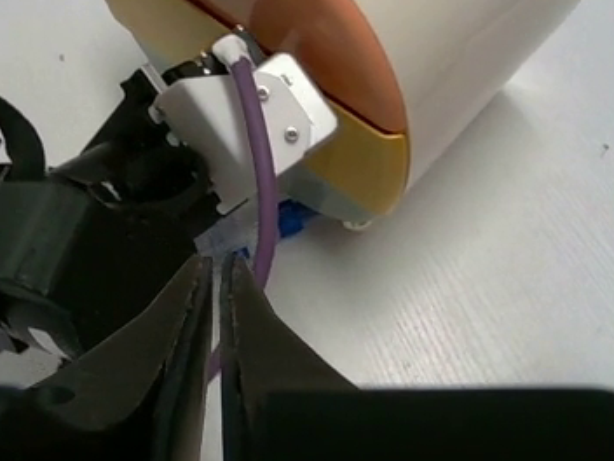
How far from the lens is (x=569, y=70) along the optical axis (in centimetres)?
49.9

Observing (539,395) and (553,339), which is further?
(553,339)

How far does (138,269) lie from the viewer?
0.731ft

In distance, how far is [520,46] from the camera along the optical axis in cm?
32.2

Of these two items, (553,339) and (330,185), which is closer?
(330,185)

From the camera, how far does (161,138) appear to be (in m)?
0.30

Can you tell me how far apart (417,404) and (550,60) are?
20.29 inches

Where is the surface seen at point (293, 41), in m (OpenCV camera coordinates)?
(-0.005, -0.077, 0.274)

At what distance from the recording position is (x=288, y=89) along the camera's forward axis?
263mm

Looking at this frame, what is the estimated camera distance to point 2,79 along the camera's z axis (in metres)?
0.52

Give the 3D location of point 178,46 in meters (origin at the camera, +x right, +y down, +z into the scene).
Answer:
(-0.066, -0.094, 0.341)

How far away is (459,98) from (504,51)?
0.03m

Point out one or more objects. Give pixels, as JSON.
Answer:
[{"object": "purple cable", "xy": [257, 144]}]

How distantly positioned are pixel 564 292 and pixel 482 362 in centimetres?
6.9

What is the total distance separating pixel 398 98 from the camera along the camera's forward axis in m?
0.27

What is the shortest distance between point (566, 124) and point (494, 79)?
0.18 metres

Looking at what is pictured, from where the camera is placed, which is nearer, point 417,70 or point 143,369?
point 143,369

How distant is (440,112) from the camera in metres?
0.30
